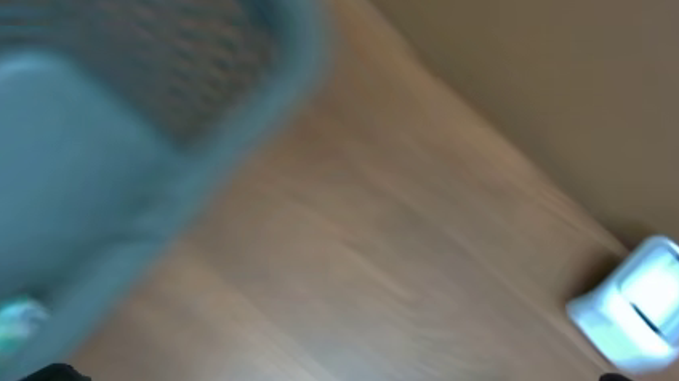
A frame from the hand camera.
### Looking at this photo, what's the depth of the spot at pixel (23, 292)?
41.6 cm

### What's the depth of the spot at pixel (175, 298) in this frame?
47.8 cm

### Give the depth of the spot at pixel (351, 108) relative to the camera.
61.7 cm

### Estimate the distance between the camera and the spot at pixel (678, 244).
62.9 cm

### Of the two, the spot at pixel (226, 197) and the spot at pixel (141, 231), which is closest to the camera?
the spot at pixel (141, 231)

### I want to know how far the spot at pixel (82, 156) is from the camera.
46.7 cm

